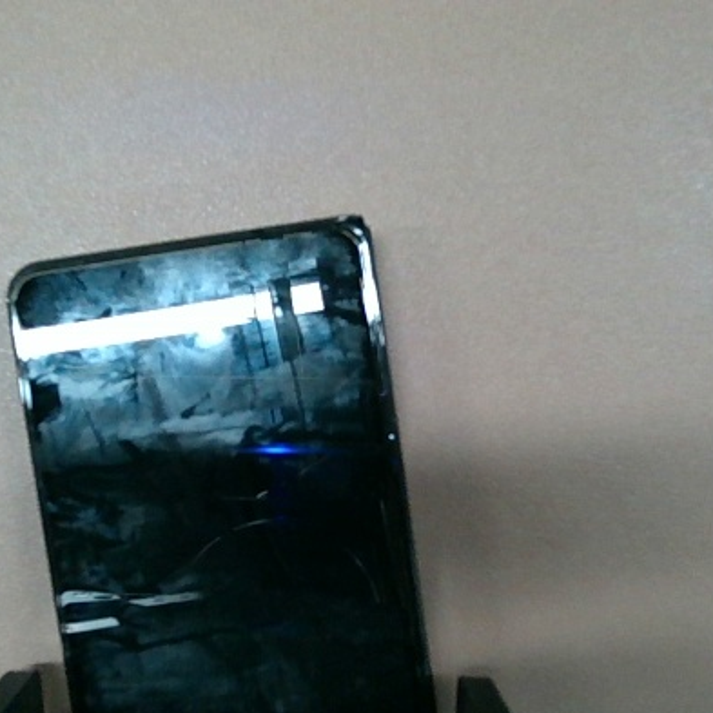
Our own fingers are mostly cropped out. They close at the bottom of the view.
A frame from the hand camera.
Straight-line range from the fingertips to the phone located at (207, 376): 7.8 centimetres.
